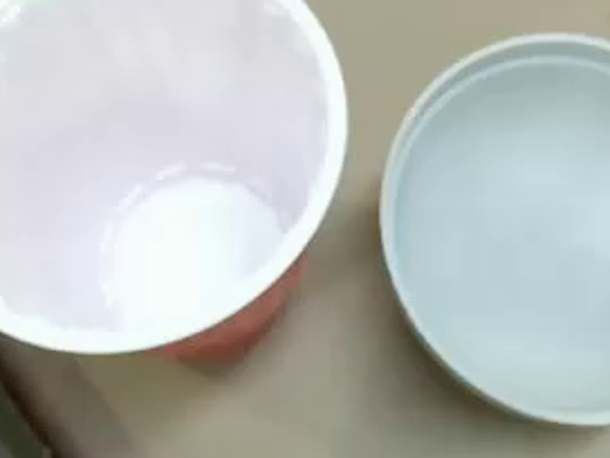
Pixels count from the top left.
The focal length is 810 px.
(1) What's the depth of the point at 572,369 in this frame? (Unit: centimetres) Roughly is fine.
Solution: 24 centimetres
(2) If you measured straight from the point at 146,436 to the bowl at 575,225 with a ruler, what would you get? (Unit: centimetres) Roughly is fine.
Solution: 15 centimetres
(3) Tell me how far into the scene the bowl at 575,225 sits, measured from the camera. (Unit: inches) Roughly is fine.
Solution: 10 inches
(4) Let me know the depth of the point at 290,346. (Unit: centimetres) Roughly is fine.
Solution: 25 centimetres
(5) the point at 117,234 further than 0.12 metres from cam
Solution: yep
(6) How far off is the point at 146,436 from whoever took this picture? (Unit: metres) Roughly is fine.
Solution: 0.25 metres
